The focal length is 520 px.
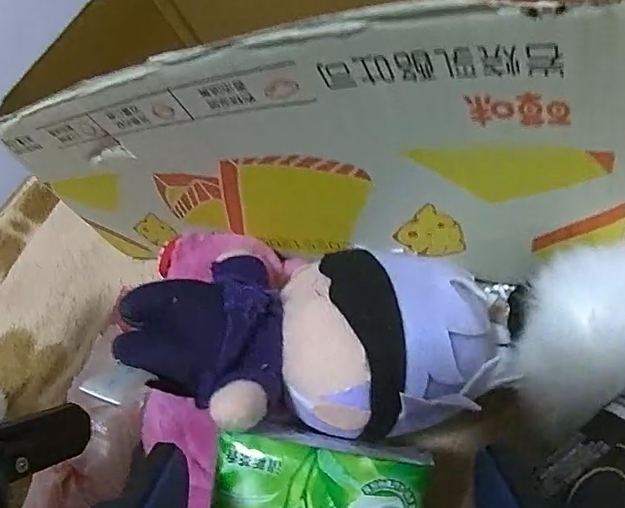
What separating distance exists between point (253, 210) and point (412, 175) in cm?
6.7

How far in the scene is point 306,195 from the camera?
6.62 inches

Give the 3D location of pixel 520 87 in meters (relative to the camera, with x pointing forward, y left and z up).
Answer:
(0.104, -0.045, 0.038)

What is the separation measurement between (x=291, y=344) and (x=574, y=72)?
0.305 ft

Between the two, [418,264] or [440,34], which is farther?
[418,264]

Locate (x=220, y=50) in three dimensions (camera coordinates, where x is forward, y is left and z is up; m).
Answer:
(0.121, 0.023, 0.051)

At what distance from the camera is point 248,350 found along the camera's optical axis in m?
0.13

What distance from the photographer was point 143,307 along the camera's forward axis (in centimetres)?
14.0

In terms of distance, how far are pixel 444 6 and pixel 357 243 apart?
103 millimetres

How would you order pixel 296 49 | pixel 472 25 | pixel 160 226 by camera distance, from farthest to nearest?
pixel 160 226, pixel 296 49, pixel 472 25

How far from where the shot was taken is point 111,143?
175 millimetres

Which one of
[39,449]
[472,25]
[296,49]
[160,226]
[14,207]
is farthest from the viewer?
[14,207]

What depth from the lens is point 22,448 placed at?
135 millimetres

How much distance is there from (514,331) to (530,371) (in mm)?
13

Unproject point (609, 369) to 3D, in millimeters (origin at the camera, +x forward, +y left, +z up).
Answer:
(109, -72, -26)

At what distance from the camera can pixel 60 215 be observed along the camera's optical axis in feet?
1.13

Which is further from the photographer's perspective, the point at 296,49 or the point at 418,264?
the point at 418,264

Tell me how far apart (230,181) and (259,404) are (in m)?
0.08

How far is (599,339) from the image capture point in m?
0.11

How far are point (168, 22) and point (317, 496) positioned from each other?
0.921 feet

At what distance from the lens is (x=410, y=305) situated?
0.13 metres

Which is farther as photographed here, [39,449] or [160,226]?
[160,226]

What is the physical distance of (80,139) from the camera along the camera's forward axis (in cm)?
17.7
